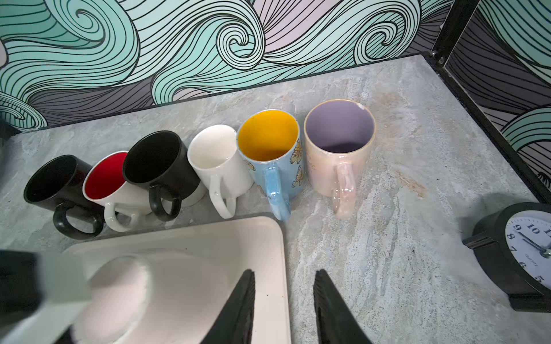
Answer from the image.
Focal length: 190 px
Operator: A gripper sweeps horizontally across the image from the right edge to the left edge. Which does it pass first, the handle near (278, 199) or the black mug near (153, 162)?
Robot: the handle
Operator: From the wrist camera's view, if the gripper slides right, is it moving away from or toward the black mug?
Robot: away from
